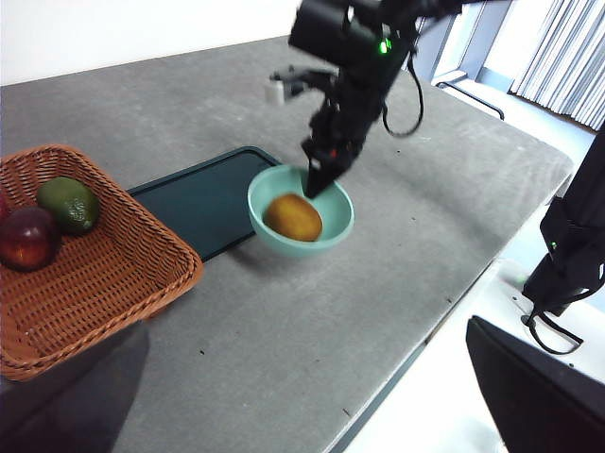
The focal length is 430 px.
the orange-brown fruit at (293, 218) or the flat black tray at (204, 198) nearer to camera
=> the orange-brown fruit
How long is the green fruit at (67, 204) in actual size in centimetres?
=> 7.4 cm
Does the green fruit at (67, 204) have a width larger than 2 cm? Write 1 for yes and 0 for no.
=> 1
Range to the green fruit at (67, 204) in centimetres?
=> 48.0 cm
